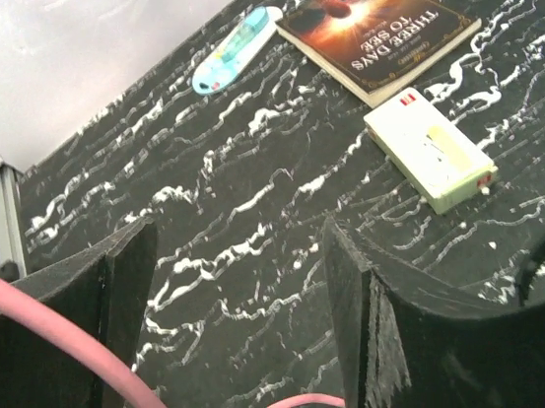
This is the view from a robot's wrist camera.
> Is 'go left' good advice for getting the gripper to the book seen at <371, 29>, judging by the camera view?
no
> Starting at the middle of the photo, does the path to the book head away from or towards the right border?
towards
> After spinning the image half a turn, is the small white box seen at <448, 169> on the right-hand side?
no
